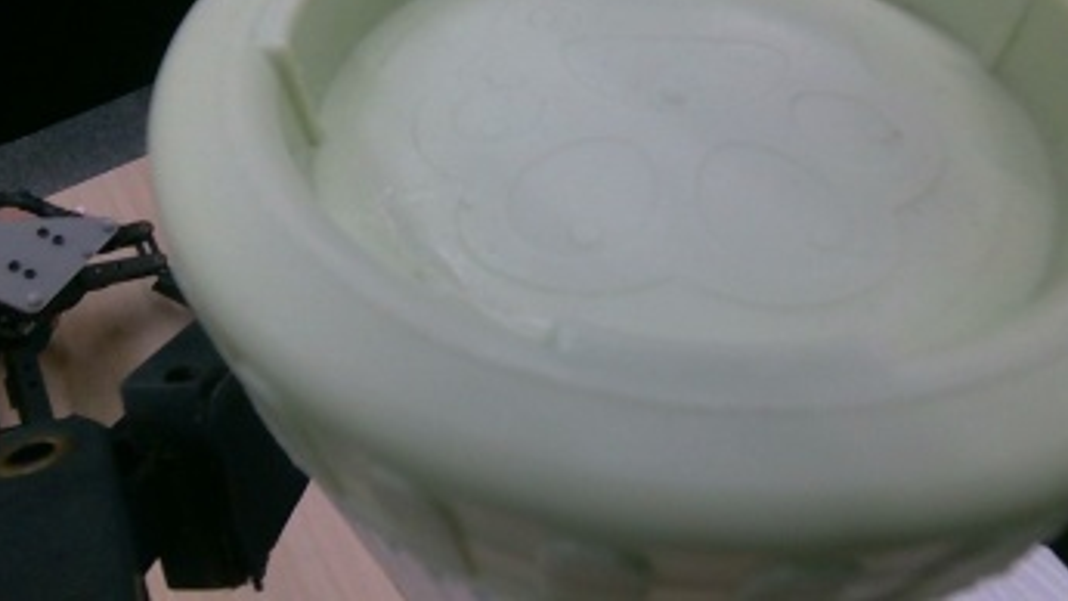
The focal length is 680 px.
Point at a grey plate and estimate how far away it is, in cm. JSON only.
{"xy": [10, 258], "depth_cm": 31.8}
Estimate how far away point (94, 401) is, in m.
0.406
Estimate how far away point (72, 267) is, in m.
0.336
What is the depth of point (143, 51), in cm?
133.0
